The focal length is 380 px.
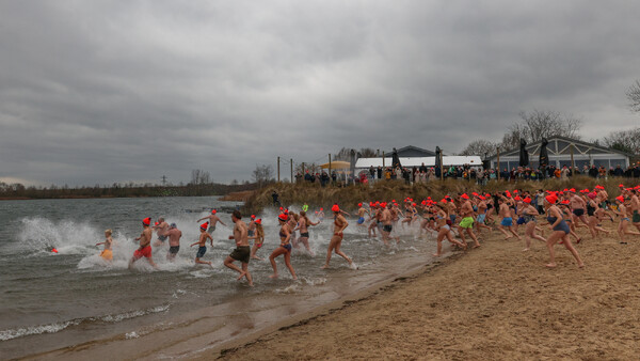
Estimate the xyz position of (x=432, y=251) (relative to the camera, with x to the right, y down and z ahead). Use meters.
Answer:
(4.15, 2.61, 13.93)

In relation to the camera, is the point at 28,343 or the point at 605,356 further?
the point at 28,343

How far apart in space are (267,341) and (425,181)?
26.0 meters

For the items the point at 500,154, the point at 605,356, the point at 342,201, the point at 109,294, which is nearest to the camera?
the point at 605,356

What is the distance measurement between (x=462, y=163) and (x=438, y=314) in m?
34.5

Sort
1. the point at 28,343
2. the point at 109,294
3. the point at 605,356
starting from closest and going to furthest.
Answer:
1. the point at 605,356
2. the point at 28,343
3. the point at 109,294

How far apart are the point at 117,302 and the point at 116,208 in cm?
6895

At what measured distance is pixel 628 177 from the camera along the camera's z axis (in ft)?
86.5

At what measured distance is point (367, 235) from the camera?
65.9 ft

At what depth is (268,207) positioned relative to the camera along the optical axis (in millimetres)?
33594

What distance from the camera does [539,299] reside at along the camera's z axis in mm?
5977

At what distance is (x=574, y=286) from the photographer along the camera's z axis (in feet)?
21.1

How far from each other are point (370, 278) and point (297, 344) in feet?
16.3

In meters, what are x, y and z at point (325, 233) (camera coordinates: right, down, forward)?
(0.35, 3.15, 22.55)

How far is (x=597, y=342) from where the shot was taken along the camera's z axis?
13.9 feet

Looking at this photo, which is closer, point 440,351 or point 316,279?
point 440,351

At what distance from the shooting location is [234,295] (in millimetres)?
8445

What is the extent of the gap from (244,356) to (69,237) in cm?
2212

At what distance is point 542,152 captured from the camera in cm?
2866

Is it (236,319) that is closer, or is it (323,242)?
(236,319)

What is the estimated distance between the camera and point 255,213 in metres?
34.6

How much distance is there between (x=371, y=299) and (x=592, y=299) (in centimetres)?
357

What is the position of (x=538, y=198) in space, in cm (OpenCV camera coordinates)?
(1187, 96, 2058)
